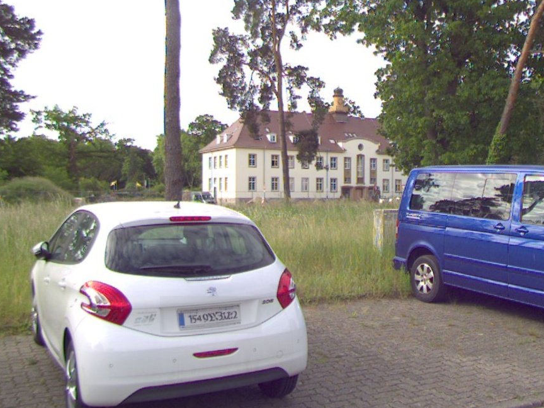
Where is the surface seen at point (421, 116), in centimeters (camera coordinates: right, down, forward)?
(940, -521, 3789)

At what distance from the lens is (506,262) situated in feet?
24.3

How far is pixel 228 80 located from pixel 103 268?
4997 centimetres

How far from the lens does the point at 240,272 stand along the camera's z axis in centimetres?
446

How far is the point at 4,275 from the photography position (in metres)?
8.73

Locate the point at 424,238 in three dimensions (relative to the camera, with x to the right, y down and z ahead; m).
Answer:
(2.23, 0.48, 8.86)

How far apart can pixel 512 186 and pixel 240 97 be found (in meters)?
46.2

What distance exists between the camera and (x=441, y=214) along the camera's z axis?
8.53 m

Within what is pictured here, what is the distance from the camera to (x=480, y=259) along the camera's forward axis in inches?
306

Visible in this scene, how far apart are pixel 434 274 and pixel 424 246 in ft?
1.36

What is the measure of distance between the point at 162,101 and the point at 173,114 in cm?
46

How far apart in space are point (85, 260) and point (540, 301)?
5.16m

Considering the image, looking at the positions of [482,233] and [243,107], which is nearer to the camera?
[482,233]

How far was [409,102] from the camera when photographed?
39.6 m

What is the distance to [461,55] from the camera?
40515 millimetres

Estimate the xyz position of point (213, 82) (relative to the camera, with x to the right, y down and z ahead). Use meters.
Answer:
(-4.71, -9.68, 51.56)

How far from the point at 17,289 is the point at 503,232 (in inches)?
244

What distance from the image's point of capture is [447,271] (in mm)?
8419

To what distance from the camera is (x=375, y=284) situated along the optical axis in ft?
31.1

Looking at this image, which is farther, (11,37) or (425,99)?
(11,37)

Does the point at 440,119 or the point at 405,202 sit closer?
the point at 405,202

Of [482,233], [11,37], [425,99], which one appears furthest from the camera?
[11,37]

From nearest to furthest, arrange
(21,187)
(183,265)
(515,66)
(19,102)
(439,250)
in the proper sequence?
1. (183,265)
2. (439,250)
3. (515,66)
4. (19,102)
5. (21,187)
